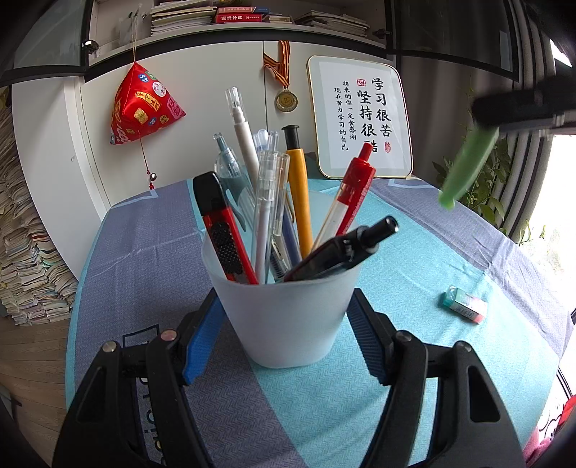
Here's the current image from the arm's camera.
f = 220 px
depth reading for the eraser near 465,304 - 142 mm.
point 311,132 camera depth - 646 mm.
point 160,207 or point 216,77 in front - Point 160,207.
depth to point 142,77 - 307 mm.
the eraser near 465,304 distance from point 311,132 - 642 mm.
